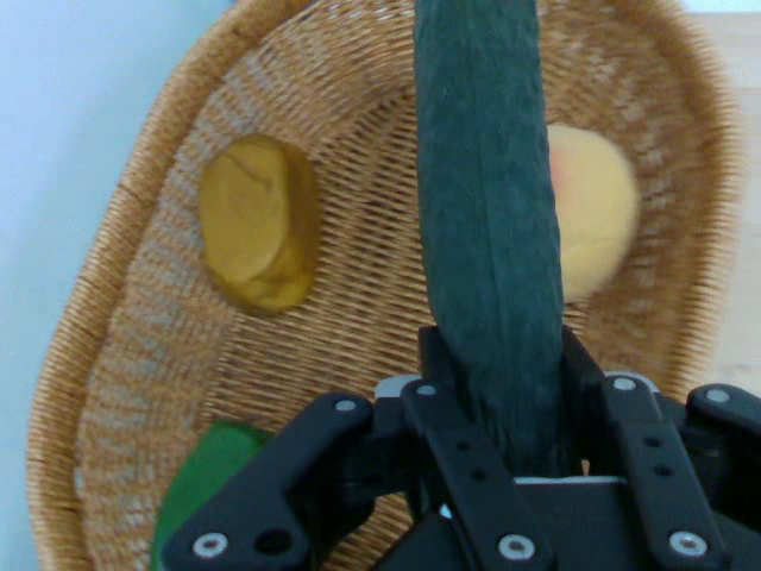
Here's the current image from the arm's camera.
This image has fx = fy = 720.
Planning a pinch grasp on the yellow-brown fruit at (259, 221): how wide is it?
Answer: Approximately 5.9 centimetres
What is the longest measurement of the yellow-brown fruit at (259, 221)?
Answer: Approximately 8.5 centimetres
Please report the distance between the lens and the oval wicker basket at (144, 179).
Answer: Approximately 34.0 centimetres
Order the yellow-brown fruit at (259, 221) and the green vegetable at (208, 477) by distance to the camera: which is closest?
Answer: The green vegetable
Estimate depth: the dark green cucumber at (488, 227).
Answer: Approximately 17.2 centimetres
